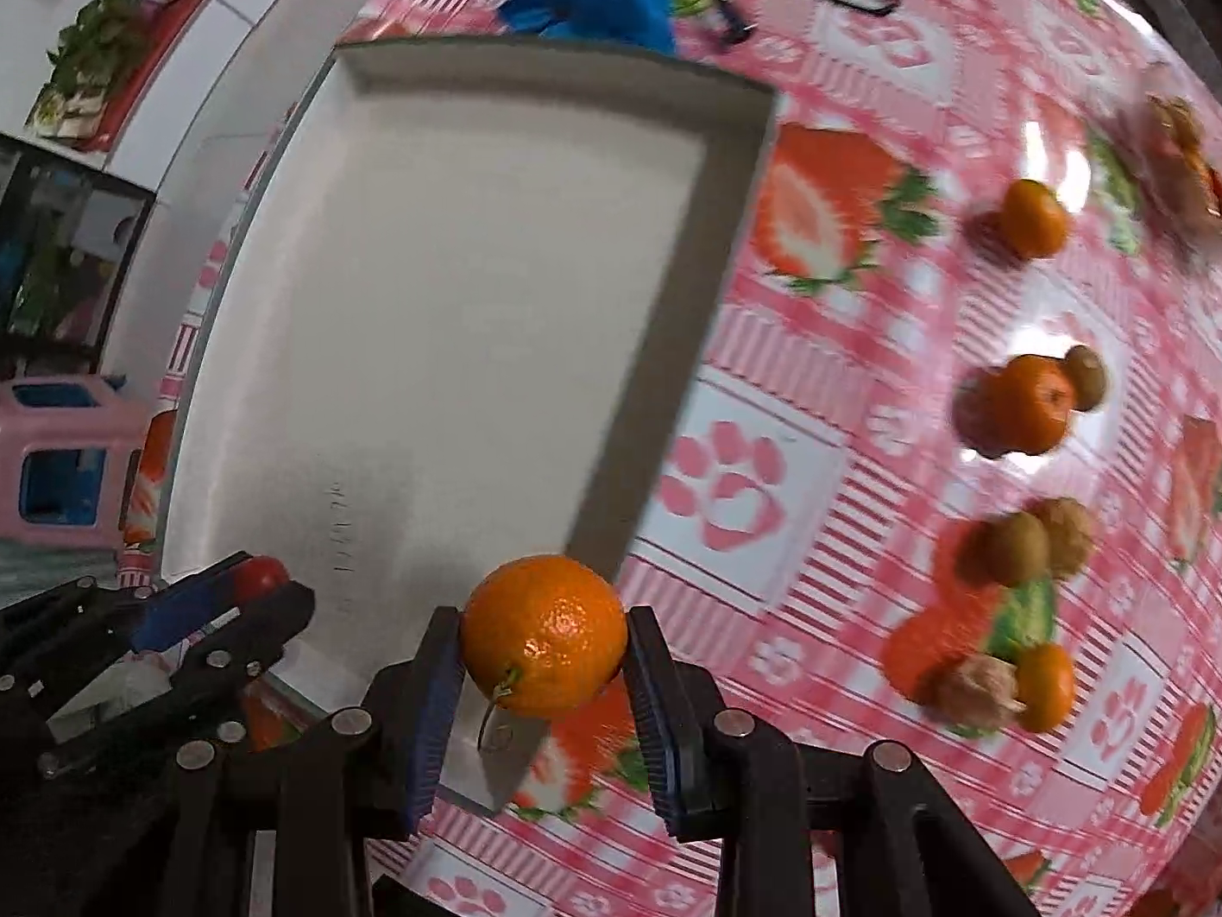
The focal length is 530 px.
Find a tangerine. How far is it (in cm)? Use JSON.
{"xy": [544, 633], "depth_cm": 9.9}
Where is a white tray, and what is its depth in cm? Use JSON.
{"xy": [473, 278], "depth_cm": 20.4}
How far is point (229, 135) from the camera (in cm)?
98.1
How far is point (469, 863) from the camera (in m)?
0.214
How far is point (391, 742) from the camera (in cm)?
7.4
